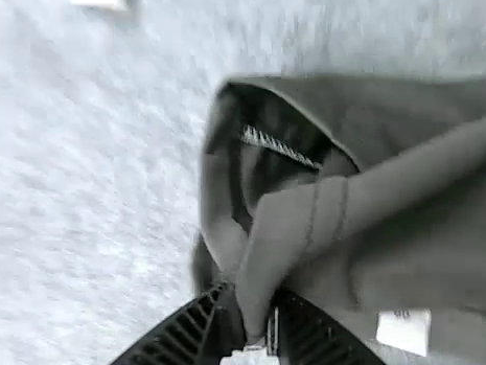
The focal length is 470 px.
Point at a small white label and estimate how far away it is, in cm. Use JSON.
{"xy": [402, 331], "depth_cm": 20.7}
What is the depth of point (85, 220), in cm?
25.3
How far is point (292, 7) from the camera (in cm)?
21.0
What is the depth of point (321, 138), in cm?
20.4
